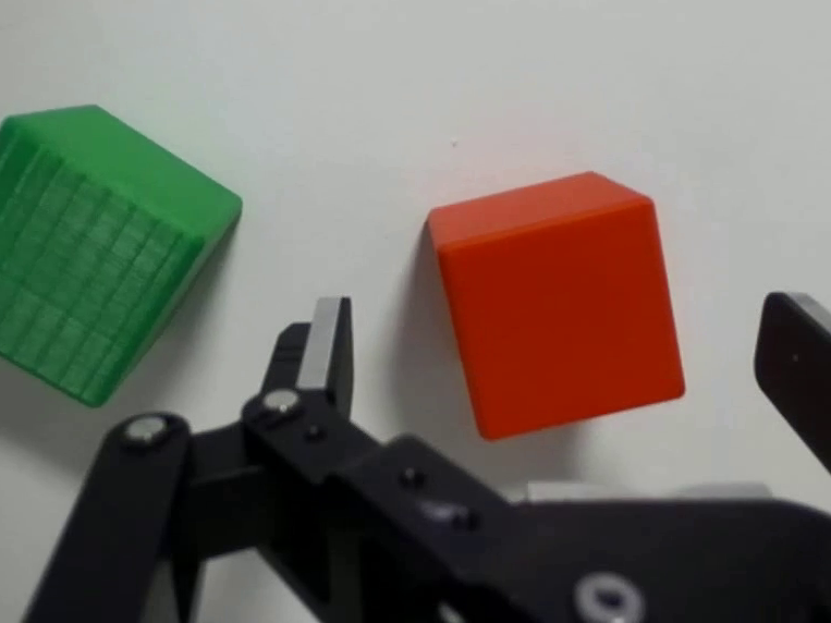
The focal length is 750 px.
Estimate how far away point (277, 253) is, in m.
0.21
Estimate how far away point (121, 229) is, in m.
0.16
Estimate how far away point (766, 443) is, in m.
0.23
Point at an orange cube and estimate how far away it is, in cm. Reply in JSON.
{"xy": [569, 325], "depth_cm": 16.7}
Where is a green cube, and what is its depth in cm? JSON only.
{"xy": [73, 258], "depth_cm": 16.1}
